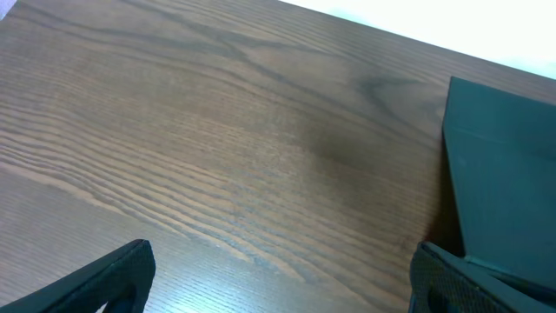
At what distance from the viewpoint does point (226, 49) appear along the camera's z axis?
0.39 metres

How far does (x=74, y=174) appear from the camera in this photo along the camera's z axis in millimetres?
335

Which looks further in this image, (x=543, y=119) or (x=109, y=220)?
(x=543, y=119)

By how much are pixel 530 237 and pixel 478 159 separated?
0.316ft

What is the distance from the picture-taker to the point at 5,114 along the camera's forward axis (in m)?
0.36

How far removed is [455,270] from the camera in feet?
0.24

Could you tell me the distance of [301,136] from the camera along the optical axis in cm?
35.3

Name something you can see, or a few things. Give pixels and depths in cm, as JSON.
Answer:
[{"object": "table", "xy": [217, 129], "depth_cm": 35.4}]

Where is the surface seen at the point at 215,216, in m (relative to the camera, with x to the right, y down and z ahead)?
(-0.075, 0.069, 0.323)

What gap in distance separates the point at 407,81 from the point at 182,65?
0.998 feet

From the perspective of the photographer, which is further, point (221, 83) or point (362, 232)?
point (221, 83)

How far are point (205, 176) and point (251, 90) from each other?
12.5 centimetres

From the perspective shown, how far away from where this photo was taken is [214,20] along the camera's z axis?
403 millimetres

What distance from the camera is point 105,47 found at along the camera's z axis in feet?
1.27

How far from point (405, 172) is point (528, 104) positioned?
0.20 m

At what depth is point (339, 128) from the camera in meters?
0.36

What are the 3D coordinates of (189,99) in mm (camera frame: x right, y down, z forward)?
(-117, -74, 365)

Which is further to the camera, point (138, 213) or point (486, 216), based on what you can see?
point (138, 213)
